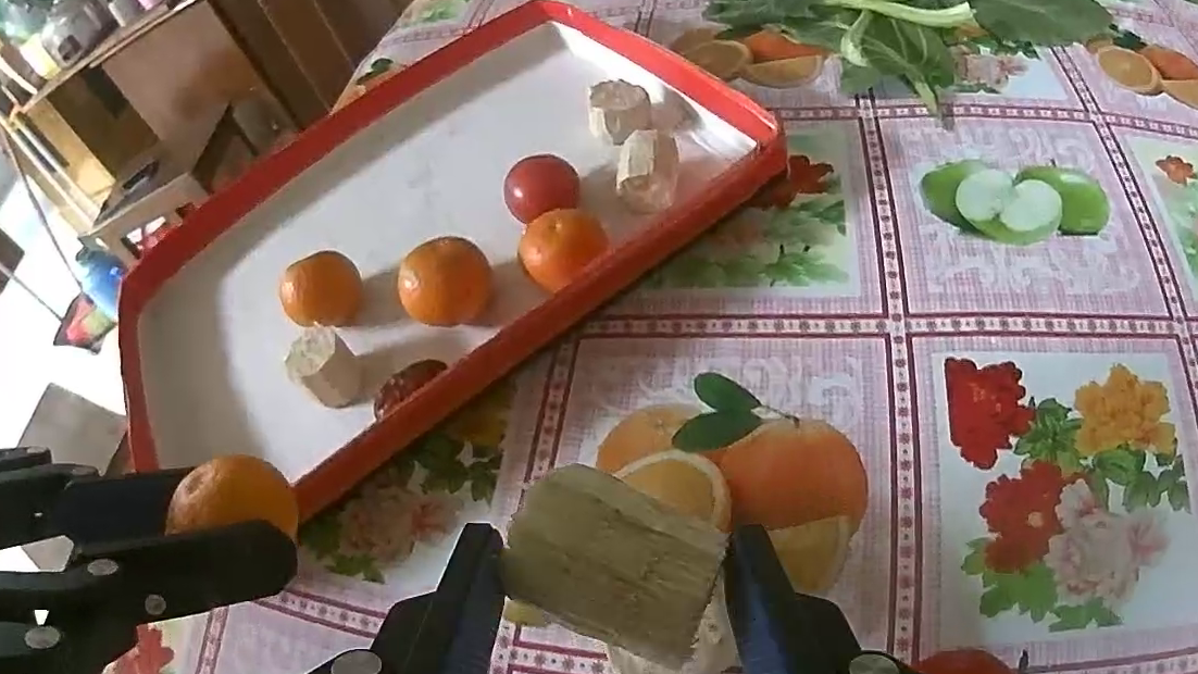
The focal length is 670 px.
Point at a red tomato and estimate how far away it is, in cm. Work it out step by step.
Location: (543, 182)
Opposite edges: (505, 198), (577, 173)
Size in the image = sqrt((577 - 505)^2 + (198 - 173)^2) = 76 px
Actual size ≈ 3.0 cm
Depth = focal length * actual size / size in the image = 670 * 3.0 / 76 = 26.4 cm
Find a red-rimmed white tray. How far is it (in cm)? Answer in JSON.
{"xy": [403, 166], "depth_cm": 32.6}
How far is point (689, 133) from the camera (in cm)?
29.5
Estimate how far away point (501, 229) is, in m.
0.283
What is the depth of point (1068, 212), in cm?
22.1
